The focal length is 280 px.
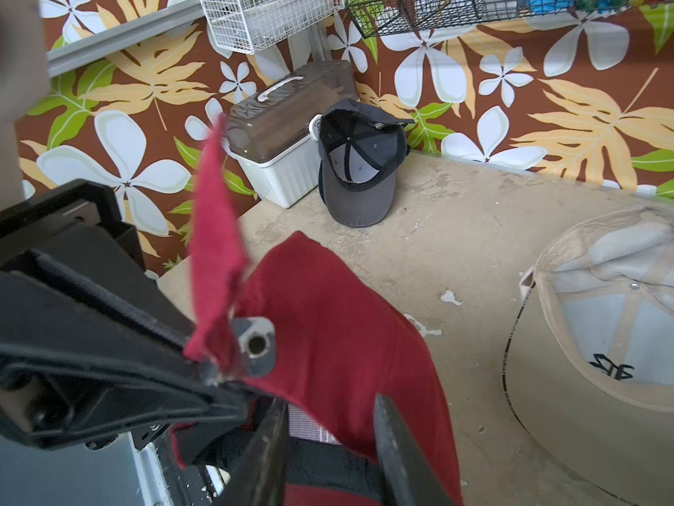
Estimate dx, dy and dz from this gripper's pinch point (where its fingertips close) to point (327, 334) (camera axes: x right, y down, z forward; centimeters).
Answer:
(-0.1, -2.3, 0.8)

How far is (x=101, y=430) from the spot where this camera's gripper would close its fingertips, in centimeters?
8.2

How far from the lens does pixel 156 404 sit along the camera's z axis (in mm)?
98

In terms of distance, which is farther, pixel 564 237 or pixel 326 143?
pixel 326 143

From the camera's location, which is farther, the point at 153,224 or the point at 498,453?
the point at 153,224

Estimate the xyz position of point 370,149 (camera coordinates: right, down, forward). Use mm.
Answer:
(79, -227, 673)

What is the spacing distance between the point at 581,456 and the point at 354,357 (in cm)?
30.3

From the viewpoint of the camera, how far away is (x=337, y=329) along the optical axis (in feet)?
0.35

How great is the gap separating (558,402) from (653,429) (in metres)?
0.06

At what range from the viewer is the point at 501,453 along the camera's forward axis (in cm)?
30.7

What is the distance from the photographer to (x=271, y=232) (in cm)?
67.7

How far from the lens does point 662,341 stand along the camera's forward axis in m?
0.30

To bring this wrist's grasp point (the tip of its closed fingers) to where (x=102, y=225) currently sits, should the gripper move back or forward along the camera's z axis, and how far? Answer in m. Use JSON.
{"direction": "forward", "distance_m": 0.030}

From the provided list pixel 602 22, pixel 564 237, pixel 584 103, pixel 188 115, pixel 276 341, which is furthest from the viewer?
pixel 188 115

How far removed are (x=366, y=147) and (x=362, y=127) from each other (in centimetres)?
4.2

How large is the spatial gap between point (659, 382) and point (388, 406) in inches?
14.08

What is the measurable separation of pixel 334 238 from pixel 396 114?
398mm

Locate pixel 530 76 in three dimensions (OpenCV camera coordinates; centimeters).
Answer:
(34.8, -29.6, 52.1)

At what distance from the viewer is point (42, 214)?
105 mm

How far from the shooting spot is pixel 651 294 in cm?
34.4

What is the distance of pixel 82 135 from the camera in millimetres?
528

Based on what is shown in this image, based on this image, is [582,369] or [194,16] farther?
[194,16]

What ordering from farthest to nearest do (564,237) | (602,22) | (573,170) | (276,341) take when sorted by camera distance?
(573,170) > (602,22) > (564,237) > (276,341)

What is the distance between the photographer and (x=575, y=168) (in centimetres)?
55.8

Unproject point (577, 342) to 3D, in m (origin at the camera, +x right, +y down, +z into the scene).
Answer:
(0.279, 0.097, 0.338)

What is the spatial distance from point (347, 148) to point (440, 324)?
437 mm

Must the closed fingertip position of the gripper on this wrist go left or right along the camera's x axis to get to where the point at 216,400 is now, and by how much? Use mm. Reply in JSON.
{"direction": "left", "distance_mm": 38}
